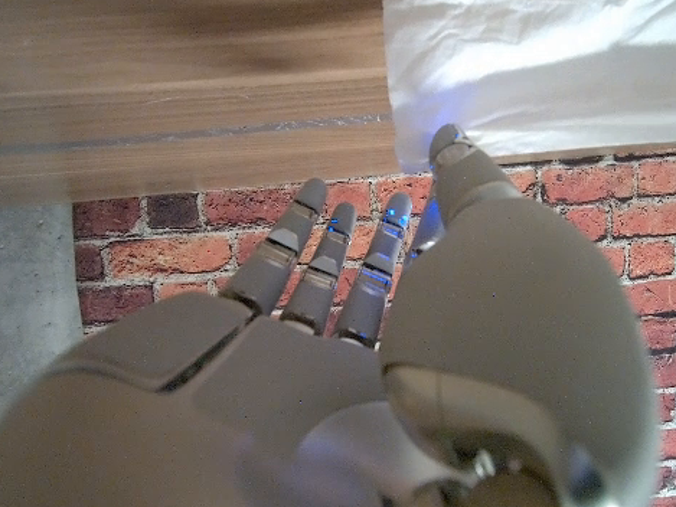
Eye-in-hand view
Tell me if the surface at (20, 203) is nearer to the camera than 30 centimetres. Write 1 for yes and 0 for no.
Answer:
0
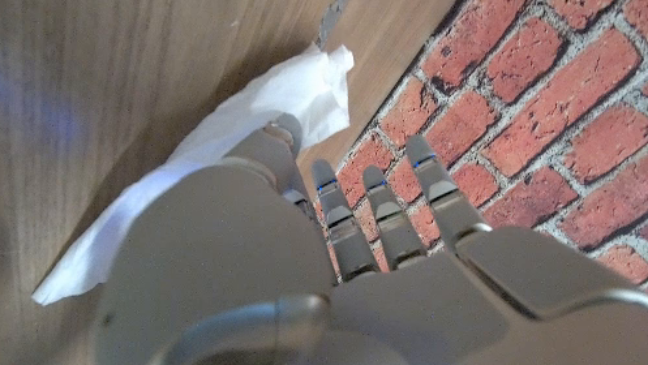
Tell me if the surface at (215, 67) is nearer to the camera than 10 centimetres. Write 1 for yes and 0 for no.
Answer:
0
